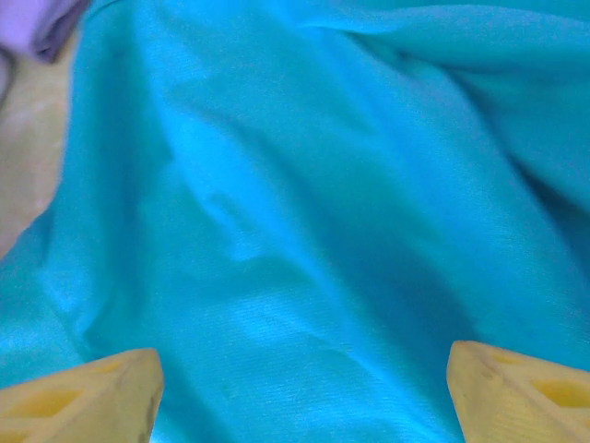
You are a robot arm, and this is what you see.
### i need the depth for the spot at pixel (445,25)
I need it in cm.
Approximately 15.8 cm

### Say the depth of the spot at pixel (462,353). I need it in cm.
Approximately 8.6 cm

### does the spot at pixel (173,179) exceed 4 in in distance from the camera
Yes

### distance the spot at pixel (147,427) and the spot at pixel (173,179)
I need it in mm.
Approximately 151 mm

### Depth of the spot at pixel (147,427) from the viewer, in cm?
Approximately 8.7 cm

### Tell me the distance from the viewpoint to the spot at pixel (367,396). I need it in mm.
Approximately 152 mm

